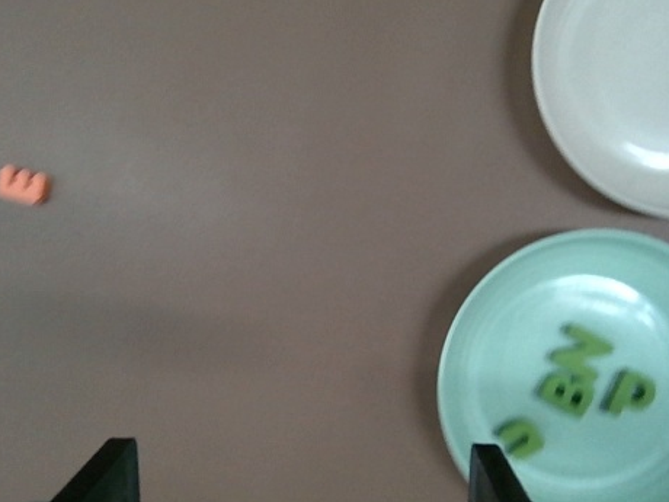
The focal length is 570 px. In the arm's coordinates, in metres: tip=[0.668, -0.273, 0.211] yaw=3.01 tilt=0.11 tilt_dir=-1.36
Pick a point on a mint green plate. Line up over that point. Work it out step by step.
Mint green plate: at (599, 358)
Spot straight below the gripper: (338, 352)
Error right in the image ≈ 0.174 m
Error up in the image ≈ -0.005 m
Image right, in the arm's axes = (cos(yaw), sin(yaw)) = (cos(3.01), sin(3.01)) = (-0.991, 0.131)
Image up, in the arm's axes = (-sin(yaw), cos(yaw)) = (-0.131, -0.991)
Move = error right × image right + error up × image up = 0.174 × (-0.991, 0.131) + (-0.005) × (-0.131, -0.991) = (-0.172, 0.028) m
Goal = tip + move = (0.668, -0.273) + (-0.172, 0.028) = (0.496, -0.245) m
Length of the move = √((-0.172)² + 0.028²) = 0.174 m
Lined up to begin with (within 0.02 m)? 0.174 ≥ 0.02, so no
